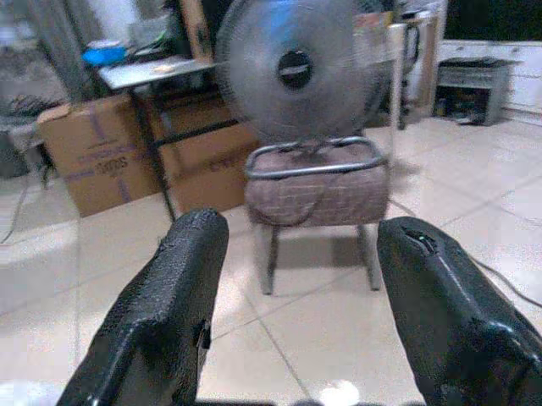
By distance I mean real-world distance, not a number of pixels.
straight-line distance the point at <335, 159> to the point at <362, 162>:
4.1 in
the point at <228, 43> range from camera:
36.1 in
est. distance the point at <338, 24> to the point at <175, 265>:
37.3 in
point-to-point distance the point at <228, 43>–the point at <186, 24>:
21.5 in
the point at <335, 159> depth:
41.6 in
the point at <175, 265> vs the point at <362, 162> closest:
the point at <175, 265>
